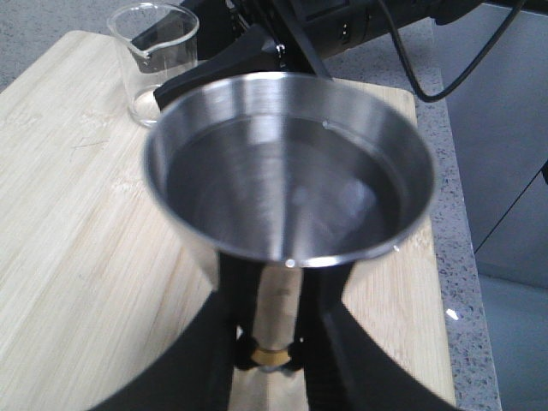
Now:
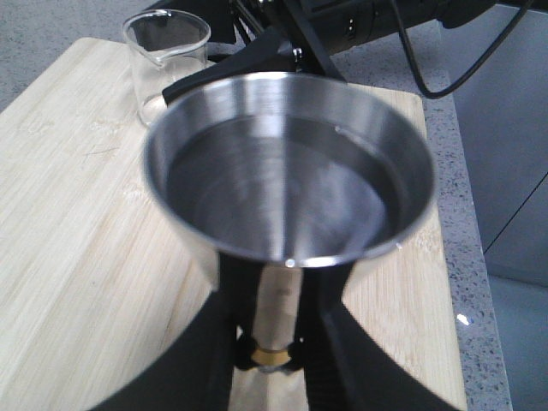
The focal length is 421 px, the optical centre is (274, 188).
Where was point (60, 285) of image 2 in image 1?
[45, 278]
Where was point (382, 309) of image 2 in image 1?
[371, 303]
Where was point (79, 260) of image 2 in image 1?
[65, 253]
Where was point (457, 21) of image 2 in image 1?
[450, 18]
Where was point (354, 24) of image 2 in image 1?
moved
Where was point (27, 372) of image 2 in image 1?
[11, 366]
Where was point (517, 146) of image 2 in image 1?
[508, 146]
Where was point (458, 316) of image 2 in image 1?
[447, 311]
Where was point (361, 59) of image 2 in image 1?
[354, 56]
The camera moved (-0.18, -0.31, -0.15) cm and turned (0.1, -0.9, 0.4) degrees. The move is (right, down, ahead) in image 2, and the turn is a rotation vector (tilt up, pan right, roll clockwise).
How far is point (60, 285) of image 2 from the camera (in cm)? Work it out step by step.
Match in image 1: (45, 278)
Lens distortion: small
Corrected for the turn = (45, 278) rotated by (-0.1, 0.9, -0.4) degrees = (54, 280)
Shift in x = 54 - 60 = -6 px, too small to triangulate
Depth by eye: about 19.3 cm
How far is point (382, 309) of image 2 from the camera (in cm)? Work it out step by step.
Match in image 1: (371, 303)
Lens distortion: small
Corrected for the turn = (371, 303) rotated by (-0.1, 0.9, -0.4) degrees = (379, 304)
Shift in y = 304 - 309 = -5 px, too small to triangulate
Depth by eye: about 19.9 cm
